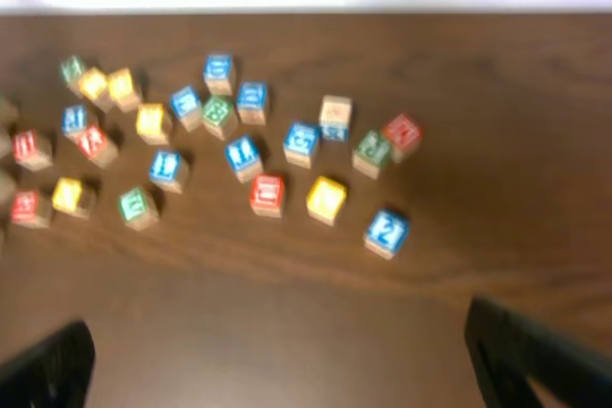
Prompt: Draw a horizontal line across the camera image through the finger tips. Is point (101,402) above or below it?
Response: below

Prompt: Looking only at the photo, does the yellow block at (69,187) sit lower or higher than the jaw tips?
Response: higher

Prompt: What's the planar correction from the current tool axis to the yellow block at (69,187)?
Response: 22.8 centimetres left, 8.8 centimetres down

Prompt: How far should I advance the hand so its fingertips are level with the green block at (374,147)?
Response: 29.8 centimetres

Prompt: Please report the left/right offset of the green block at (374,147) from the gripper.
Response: 11.0 centimetres right

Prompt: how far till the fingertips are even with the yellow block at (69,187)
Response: 31.5 centimetres

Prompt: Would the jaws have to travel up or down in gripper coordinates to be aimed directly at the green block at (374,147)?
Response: down

